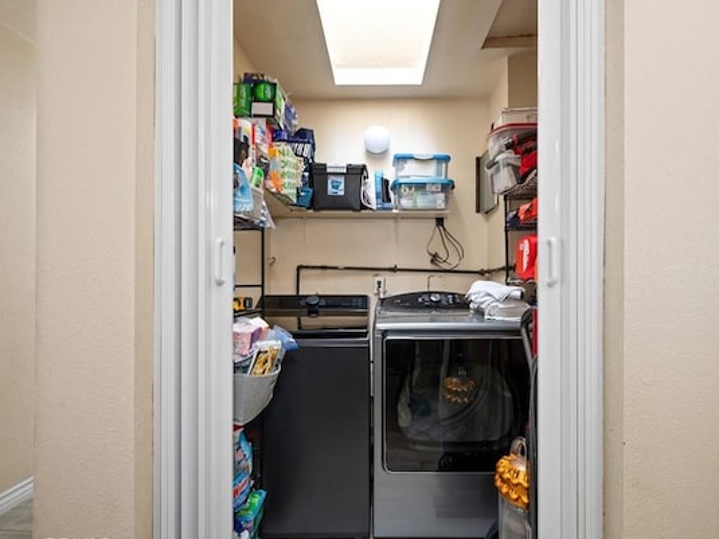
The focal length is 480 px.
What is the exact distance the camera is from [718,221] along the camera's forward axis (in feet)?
3.24

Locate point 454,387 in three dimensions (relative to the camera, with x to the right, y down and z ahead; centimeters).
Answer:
(42, 52, 210)

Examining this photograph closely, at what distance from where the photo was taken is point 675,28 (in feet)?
3.26

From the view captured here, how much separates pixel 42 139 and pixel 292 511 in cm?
165

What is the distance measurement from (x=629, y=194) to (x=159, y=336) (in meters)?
1.09

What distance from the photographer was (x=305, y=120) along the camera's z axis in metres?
3.31

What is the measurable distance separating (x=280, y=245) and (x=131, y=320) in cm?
223

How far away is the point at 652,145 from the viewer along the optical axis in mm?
995

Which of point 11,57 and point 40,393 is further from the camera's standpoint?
point 11,57

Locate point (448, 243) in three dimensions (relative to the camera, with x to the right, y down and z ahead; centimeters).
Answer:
(60, -17, 325)

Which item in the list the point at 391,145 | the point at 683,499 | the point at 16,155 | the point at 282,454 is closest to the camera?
the point at 683,499

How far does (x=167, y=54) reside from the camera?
1143 millimetres

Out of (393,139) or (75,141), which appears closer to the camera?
(75,141)

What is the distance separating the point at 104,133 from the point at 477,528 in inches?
78.9

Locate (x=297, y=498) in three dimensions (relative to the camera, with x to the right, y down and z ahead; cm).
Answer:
(-26, 95, 201)

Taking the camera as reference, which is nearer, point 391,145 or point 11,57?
point 11,57

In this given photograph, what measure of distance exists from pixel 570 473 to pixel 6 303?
8.23ft

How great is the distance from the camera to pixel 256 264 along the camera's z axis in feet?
9.55

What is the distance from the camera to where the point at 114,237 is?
1.06m

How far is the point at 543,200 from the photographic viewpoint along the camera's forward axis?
1.17 meters

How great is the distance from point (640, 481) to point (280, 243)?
2.62 metres

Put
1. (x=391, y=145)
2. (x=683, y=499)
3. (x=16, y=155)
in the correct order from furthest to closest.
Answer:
(x=391, y=145), (x=16, y=155), (x=683, y=499)

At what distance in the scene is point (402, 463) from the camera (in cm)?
206
